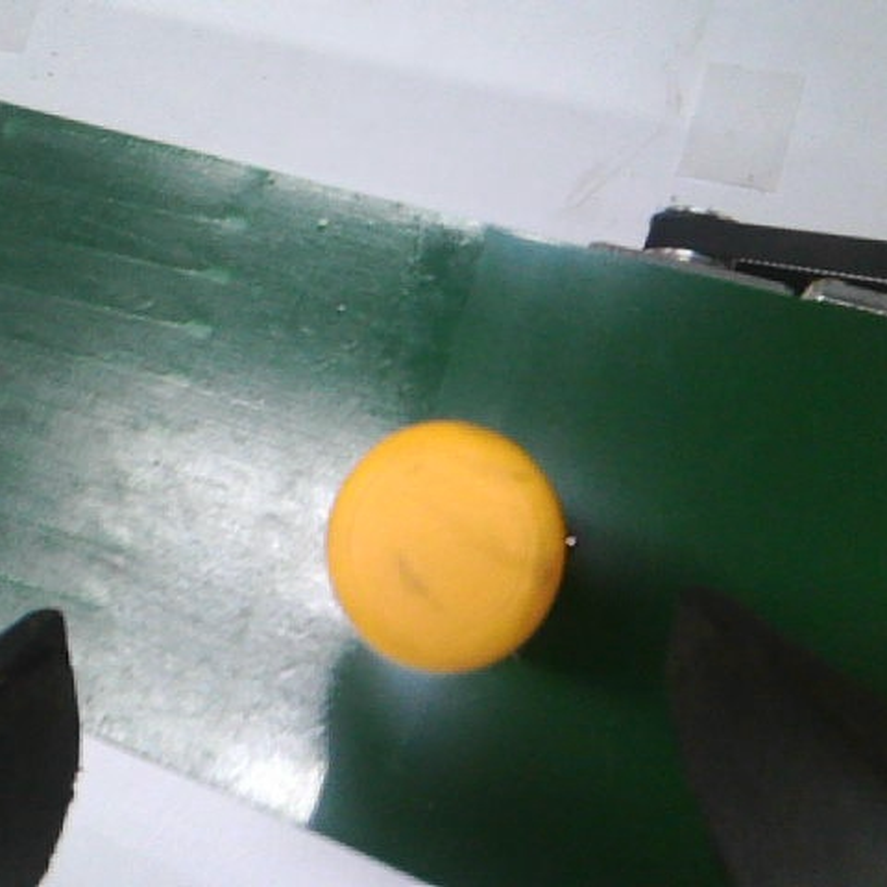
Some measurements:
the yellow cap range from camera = 150 mm
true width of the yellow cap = 41 mm
